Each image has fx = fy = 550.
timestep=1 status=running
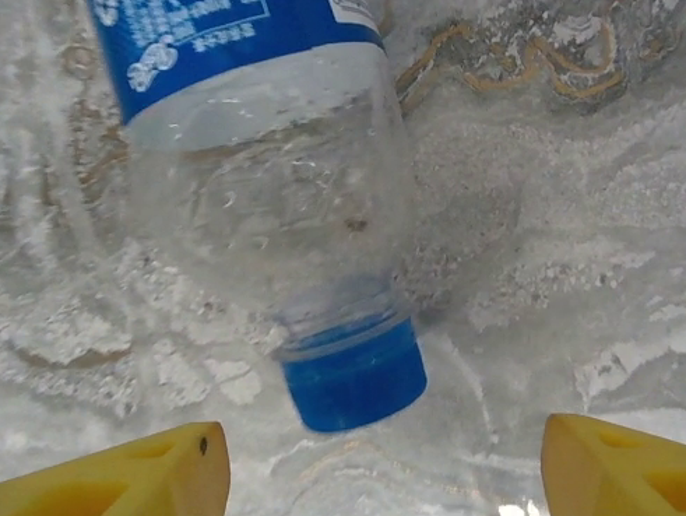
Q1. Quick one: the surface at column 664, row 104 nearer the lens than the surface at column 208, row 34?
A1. no

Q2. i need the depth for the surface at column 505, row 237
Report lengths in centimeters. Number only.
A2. 13.7

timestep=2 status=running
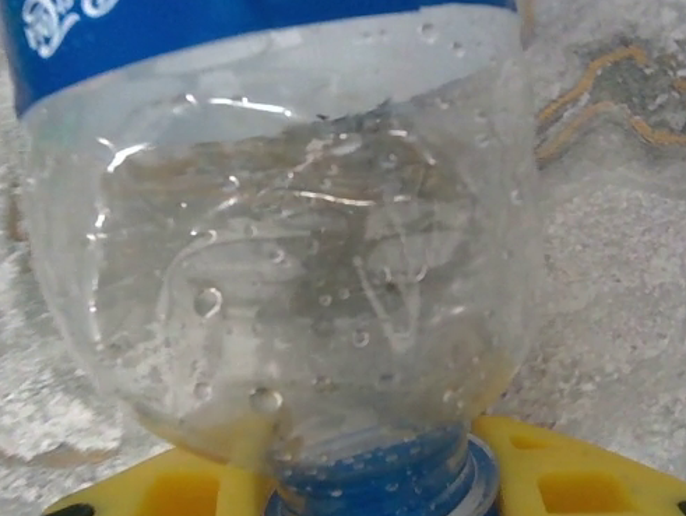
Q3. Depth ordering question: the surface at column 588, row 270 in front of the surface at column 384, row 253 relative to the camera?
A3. no

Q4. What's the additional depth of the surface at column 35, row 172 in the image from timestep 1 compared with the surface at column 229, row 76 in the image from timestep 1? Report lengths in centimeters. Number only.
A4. 7.2

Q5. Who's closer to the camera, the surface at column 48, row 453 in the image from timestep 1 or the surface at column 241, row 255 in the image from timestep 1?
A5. surface at column 241, row 255 in the image from timestep 1

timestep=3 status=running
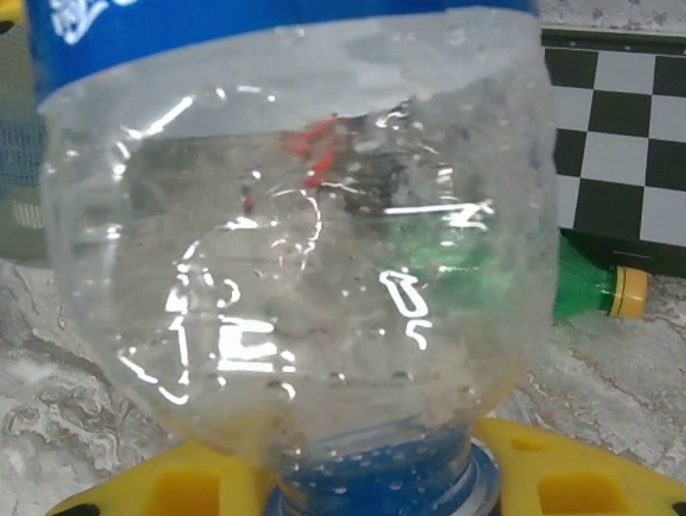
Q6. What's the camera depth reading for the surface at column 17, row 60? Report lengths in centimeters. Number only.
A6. 31.7

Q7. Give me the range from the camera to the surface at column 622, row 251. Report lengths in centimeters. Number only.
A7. 33.0

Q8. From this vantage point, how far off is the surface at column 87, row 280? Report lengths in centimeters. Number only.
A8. 6.3

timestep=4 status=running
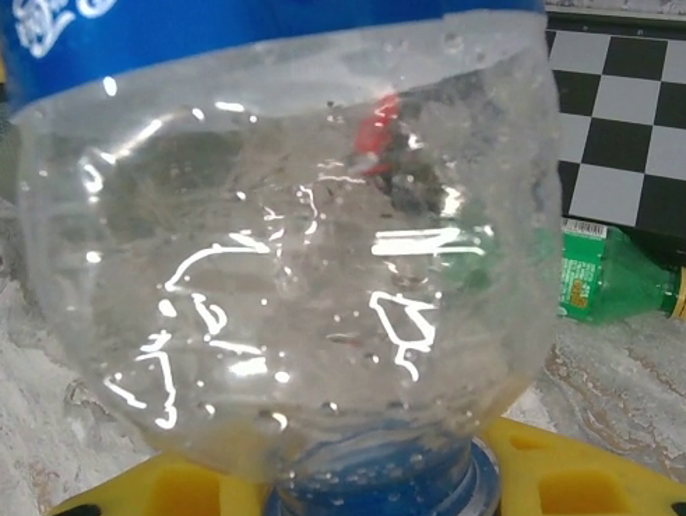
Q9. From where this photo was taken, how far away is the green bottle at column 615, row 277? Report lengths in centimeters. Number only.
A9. 29.7

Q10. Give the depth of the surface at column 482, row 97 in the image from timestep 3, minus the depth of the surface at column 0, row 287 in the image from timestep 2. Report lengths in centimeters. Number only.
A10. -6.1

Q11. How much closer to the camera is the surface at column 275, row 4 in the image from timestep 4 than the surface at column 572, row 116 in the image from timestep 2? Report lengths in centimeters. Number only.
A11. 4.4

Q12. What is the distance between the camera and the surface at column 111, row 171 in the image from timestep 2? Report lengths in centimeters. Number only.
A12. 6.5

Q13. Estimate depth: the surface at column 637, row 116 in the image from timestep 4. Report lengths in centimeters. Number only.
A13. 35.4

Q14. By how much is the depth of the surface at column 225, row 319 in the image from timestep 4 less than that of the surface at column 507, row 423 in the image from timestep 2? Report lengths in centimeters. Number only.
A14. 2.4

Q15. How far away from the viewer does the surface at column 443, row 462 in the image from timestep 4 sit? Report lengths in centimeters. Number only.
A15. 6.3

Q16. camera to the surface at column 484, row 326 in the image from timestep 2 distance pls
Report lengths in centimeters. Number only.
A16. 7.0

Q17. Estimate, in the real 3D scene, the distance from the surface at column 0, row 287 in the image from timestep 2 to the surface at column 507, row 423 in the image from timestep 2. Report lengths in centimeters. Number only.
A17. 10.6

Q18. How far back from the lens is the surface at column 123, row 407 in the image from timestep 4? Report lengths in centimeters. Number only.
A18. 6.4

